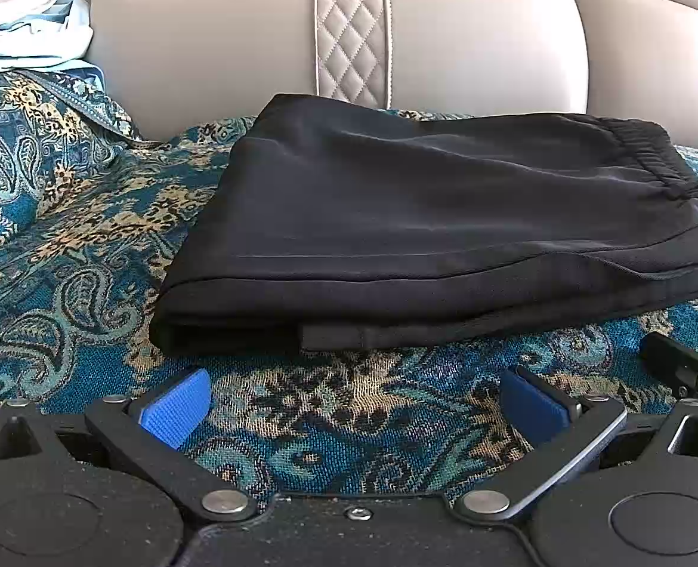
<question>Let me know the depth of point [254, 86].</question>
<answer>0.460 meters</answer>
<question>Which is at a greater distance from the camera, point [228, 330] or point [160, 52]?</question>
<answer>point [160, 52]</answer>
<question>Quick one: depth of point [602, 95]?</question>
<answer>0.499 meters</answer>
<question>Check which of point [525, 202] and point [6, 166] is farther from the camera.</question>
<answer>point [6, 166]</answer>
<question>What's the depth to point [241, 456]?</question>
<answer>0.131 meters</answer>
